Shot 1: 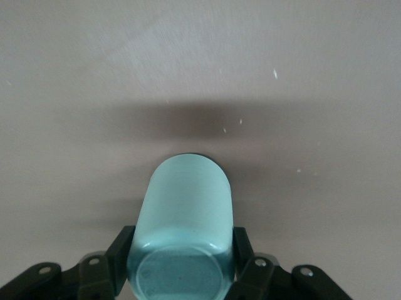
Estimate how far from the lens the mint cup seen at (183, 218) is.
The mint cup seen at (183, 218) sits about 12.8 centimetres away.
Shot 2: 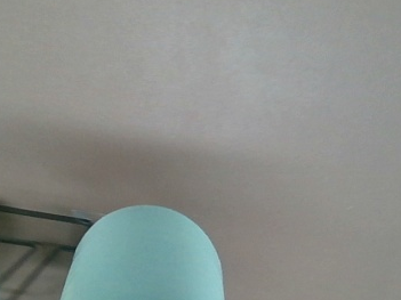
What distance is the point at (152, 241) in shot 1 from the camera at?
11.9 centimetres, roughly.
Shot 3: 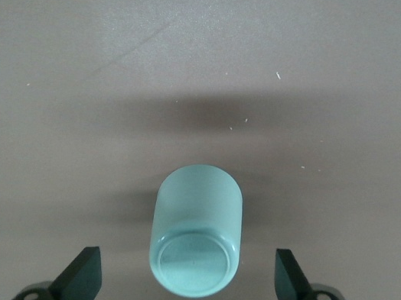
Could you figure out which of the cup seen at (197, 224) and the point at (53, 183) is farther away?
The more distant is the point at (53, 183).
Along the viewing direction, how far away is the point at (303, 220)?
About 26.3 centimetres.
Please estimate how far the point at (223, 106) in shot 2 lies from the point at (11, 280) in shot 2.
About 25.3 centimetres, straight-line.
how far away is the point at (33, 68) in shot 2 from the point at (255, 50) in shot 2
Just about 18.9 centimetres.
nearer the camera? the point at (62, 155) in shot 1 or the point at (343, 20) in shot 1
The point at (343, 20) in shot 1, by the look of it.
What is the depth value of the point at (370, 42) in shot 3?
Roughly 22.0 centimetres from the viewpoint.
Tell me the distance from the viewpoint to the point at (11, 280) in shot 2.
Roughly 39.3 centimetres from the viewpoint.
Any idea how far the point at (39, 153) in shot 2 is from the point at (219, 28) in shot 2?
Estimated: 19.0 centimetres.
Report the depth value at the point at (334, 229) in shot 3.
Depth: 26.4 centimetres.
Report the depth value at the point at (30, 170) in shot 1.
About 19.9 centimetres.
